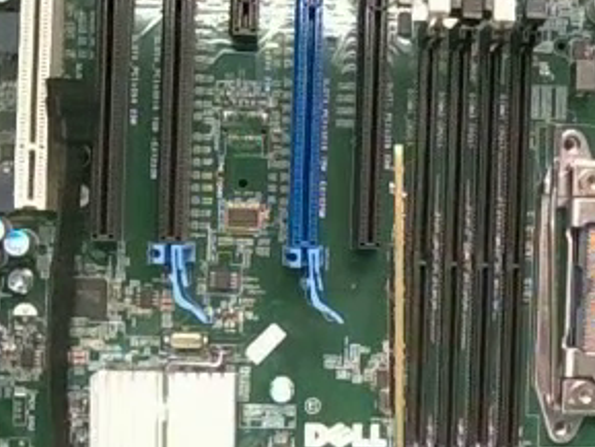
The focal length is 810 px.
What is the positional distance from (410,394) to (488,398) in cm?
2.6

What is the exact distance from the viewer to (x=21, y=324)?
259 millimetres

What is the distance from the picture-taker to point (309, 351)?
26.1 centimetres

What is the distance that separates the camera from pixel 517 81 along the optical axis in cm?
26.0

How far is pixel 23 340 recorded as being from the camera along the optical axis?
0.260 metres

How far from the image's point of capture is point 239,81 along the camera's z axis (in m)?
0.261

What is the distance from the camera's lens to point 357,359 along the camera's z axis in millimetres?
261

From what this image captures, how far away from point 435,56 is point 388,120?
2.5cm

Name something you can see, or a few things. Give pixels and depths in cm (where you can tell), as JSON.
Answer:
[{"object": "ram", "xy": [400, 353]}, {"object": "motherboard", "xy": [237, 3], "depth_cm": 25.4}]

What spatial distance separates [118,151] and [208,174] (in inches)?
1.12

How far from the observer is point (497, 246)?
260mm

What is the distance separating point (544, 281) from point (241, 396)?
105 millimetres

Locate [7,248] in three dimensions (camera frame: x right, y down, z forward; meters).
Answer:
(-0.087, 0.008, 0.251)

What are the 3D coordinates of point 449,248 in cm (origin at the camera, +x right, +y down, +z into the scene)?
(4.9, 0.8, 26.0)

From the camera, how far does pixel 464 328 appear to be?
10.21 inches
